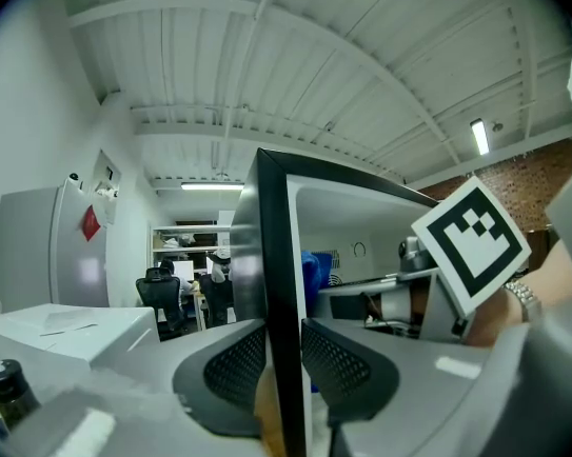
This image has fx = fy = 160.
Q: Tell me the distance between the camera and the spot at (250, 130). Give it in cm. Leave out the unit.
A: 203.9
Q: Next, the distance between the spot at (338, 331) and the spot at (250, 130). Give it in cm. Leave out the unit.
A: 250.0
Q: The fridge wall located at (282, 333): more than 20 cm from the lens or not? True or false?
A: false
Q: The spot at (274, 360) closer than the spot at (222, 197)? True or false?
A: true
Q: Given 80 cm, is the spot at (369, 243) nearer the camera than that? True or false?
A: true
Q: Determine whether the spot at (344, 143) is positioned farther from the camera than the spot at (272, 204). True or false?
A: true
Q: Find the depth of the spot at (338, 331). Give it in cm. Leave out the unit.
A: 7.5
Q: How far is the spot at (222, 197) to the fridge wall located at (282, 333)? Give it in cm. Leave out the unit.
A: 382.1
